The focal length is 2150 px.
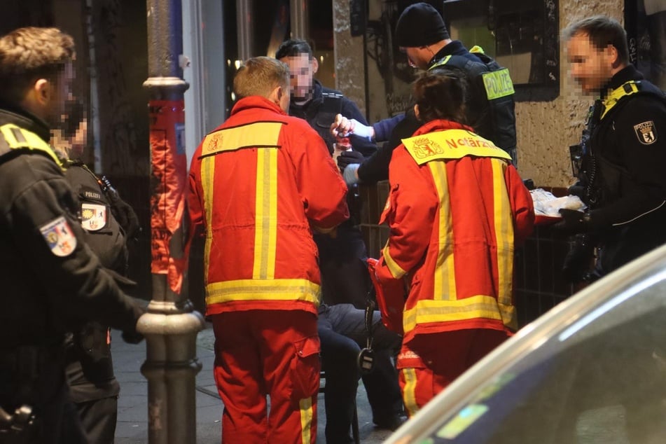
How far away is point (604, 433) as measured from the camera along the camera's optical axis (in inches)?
159

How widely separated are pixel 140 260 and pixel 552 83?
28.3 ft

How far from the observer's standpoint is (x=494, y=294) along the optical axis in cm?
885

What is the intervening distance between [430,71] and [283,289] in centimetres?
119

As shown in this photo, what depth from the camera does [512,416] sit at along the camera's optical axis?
4035 millimetres

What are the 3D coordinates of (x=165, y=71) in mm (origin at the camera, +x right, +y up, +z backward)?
(-623, 562, -7988)

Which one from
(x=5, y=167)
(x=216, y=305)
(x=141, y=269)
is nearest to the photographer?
(x=5, y=167)

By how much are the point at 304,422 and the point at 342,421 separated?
60.9 inches

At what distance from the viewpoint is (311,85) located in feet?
42.5

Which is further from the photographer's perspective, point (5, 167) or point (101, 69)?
point (101, 69)

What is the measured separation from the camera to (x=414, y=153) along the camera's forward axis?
8859mm

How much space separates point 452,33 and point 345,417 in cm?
452

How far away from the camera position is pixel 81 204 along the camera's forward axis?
342 inches

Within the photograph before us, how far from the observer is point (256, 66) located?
9.85 metres

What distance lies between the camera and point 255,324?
9.37 m

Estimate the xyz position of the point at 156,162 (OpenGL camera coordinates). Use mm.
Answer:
(-659, 224, -8016)

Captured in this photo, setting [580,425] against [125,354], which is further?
[125,354]

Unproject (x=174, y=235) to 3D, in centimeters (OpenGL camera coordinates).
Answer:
(-60, -5, -809)

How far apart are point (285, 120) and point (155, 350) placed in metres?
1.83

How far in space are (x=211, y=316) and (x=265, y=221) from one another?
25.3 inches

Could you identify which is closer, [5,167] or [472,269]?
[5,167]

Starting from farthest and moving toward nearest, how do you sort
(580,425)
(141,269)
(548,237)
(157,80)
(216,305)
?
(141,269) > (548,237) > (216,305) > (157,80) > (580,425)

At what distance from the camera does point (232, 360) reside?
31.3 feet
